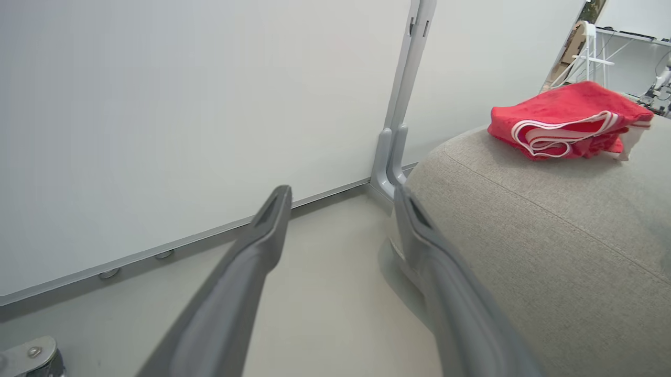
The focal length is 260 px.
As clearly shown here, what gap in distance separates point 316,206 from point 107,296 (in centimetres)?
49.8

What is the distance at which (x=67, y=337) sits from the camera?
1.299 feet

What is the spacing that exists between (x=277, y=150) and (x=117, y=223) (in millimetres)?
306

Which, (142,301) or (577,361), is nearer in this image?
(577,361)

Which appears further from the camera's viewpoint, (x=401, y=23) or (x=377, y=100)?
(x=377, y=100)

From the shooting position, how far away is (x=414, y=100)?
2.324 feet

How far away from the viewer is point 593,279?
26.7 cm

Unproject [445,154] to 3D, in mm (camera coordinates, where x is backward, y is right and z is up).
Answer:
(-422, 180, 41)

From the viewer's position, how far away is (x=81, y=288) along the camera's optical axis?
0.467 metres

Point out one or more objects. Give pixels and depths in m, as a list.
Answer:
- grey post (404, 79): 0.647 m

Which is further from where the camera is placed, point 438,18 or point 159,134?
point 438,18

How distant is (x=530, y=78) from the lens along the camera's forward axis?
1064 millimetres

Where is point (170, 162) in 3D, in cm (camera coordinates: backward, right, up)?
(-41.9, -27.9, 2.8)

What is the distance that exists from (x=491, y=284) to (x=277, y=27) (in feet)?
1.661

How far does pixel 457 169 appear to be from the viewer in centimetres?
39.2

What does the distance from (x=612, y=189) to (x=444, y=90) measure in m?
0.530

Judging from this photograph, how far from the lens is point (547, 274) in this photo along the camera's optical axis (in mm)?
296

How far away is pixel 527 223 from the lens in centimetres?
31.7
